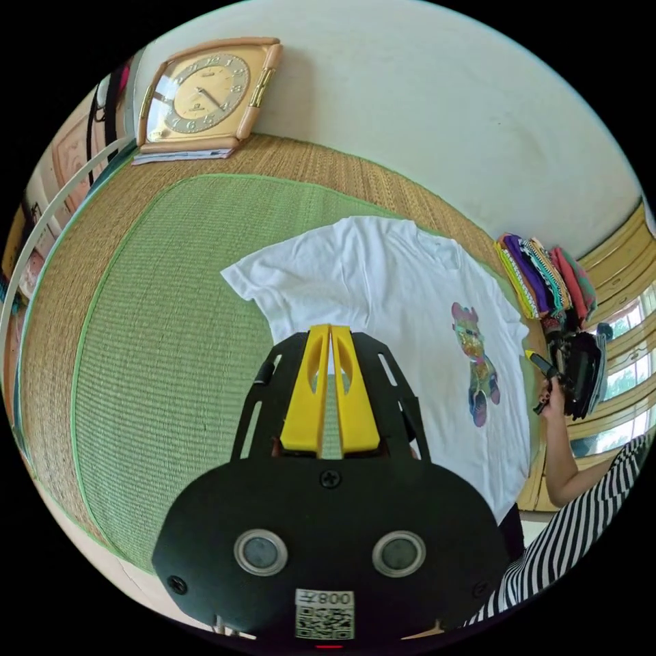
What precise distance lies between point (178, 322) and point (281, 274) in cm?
13.6

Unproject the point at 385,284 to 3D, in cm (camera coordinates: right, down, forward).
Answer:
(8.0, -7.4, 27.8)

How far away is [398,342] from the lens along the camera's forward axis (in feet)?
0.837

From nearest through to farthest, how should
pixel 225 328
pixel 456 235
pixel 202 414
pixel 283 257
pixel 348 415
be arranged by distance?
pixel 348 415, pixel 202 414, pixel 225 328, pixel 283 257, pixel 456 235

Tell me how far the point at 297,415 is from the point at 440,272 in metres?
0.393

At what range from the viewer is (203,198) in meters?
0.229

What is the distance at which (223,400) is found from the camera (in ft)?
0.554

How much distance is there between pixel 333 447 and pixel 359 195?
45.0 cm

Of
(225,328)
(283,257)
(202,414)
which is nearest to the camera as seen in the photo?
(202,414)

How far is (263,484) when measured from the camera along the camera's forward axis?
1.74 inches

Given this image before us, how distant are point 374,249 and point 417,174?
454 millimetres

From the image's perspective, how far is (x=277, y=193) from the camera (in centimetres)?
27.5

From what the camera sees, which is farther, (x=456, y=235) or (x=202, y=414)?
(x=456, y=235)

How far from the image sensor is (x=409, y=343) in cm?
26.1

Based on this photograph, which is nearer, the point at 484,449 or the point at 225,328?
the point at 225,328

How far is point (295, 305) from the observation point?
0.733 feet

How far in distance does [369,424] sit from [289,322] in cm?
16.7

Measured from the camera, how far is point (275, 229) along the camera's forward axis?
9.85 inches

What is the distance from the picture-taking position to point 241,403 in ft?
0.575

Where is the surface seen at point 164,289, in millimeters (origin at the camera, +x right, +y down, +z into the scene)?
(-203, -54, 177)

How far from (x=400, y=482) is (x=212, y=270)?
261 mm

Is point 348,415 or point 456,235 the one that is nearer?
point 348,415

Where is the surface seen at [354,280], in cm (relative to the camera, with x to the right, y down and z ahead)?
(3.2, -7.4, 26.1)
